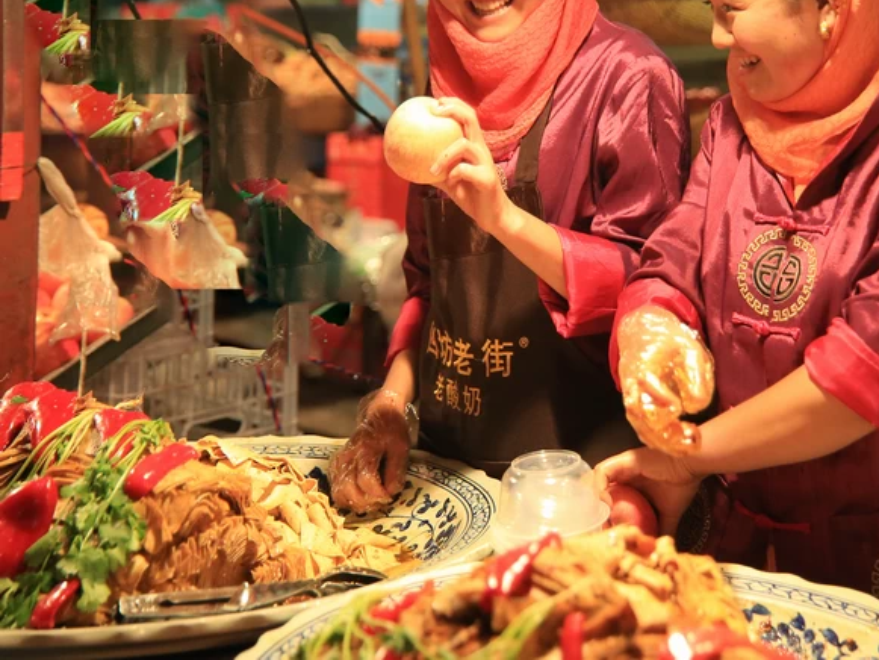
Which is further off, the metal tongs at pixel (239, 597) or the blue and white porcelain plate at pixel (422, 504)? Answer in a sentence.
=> Comparing the metal tongs at pixel (239, 597) with the blue and white porcelain plate at pixel (422, 504), the object at greater depth is the blue and white porcelain plate.
